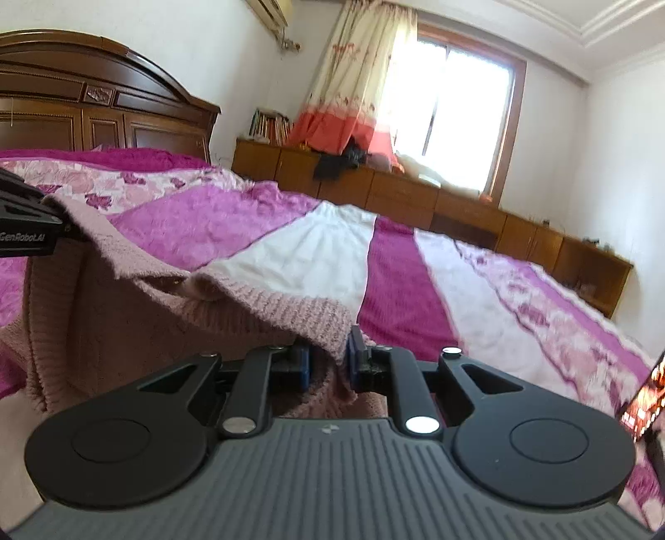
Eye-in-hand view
**Question:** Checking: how far is the surface at column 153, row 202 from my camera right now?
**Answer:** 0.73 m.

**Question:** The surface at column 317, row 38 — depth?
**Answer:** 2.43 m.

**Question:** how far away is the surface at column 370, row 35 from the camera in this shot
**Answer:** 2.25 m.

**Question:** How far is the surface at column 153, row 202 from the surface at column 429, row 354?
**Answer:** 0.75 m.

**Question:** how far between the surface at column 321, row 124 and the surface at column 370, row 35
**Answer:** 1.01 m.

**Question:** Depth estimate for the surface at column 321, row 124, please.
**Answer:** 2.39 m.

**Question:** Which has the lower depth value, the surface at column 429, row 354 or the surface at column 372, row 15?
**Answer:** The surface at column 429, row 354.

**Question:** From the camera, how far is the surface at column 571, row 321?
**Answer:** 0.69 m.

